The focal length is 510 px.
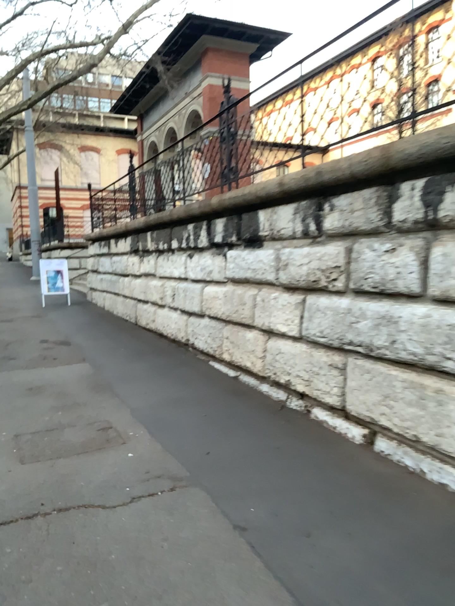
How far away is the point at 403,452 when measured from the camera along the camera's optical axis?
11.0 ft

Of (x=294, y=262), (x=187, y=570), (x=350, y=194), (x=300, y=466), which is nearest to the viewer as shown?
(x=187, y=570)

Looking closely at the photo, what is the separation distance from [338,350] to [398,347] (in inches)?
26.0

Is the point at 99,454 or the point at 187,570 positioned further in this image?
the point at 99,454

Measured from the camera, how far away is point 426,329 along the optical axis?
3.15 m

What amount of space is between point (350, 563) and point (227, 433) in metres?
1.70

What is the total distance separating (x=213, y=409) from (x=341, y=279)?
1.61m

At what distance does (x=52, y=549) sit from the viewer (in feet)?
7.85

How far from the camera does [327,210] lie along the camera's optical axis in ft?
13.8

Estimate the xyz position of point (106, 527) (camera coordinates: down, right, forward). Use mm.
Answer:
(1173, -607, 2562)

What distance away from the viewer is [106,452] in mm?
3488

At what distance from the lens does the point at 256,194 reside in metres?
4.91

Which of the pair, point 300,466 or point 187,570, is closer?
point 187,570

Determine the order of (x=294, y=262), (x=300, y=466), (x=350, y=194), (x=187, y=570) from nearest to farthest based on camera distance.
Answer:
(x=187, y=570)
(x=300, y=466)
(x=350, y=194)
(x=294, y=262)

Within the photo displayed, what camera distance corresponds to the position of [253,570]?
7.35 ft

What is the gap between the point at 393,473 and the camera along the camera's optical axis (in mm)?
3156

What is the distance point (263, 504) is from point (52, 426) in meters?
2.02

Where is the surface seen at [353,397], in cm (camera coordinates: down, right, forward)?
(76, 95, 380)

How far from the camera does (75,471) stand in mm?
3189

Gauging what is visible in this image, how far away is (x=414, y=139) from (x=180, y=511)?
2.60m

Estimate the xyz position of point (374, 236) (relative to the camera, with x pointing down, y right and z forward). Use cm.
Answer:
(-44, 108, 369)

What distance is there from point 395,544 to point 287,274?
2.66m
